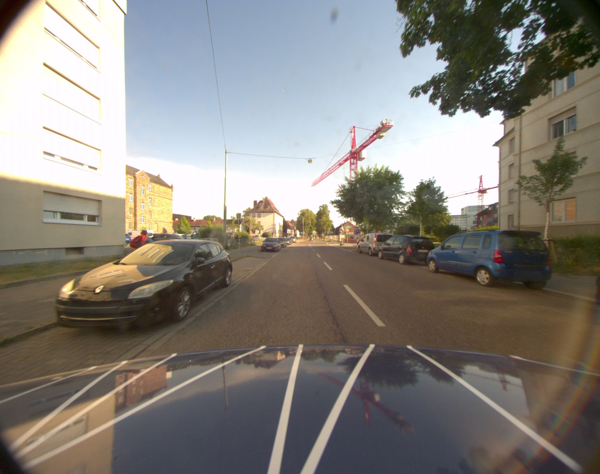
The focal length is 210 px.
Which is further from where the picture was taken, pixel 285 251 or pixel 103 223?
pixel 285 251

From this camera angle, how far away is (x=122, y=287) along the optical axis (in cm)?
343

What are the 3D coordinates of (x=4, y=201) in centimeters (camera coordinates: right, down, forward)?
(-1116, -145, 793)

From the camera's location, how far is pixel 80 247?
34.5 ft

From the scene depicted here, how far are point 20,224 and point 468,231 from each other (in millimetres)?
96312

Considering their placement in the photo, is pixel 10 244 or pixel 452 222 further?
pixel 452 222

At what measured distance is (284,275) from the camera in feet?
29.3

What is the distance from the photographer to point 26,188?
854 cm

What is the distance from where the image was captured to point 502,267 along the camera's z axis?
573cm

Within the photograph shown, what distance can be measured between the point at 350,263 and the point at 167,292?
11719mm

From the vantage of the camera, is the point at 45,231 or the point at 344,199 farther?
the point at 344,199

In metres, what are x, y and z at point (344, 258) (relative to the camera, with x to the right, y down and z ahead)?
(3.28, 1.49, 16.05)

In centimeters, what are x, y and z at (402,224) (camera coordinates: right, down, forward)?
(1298, -195, 2710)

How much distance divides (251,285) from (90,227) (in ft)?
33.5

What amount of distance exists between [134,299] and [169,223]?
76570mm

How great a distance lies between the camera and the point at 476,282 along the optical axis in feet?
21.1

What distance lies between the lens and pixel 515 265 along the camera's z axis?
5682mm

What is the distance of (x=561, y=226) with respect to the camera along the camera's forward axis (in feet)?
48.5

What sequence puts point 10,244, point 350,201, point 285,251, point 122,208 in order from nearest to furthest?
point 10,244 < point 122,208 < point 285,251 < point 350,201

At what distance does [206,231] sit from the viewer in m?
24.1

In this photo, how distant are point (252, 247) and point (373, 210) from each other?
1631cm

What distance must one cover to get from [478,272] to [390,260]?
5922 mm

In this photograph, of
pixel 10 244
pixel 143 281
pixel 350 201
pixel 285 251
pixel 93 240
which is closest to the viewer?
pixel 143 281
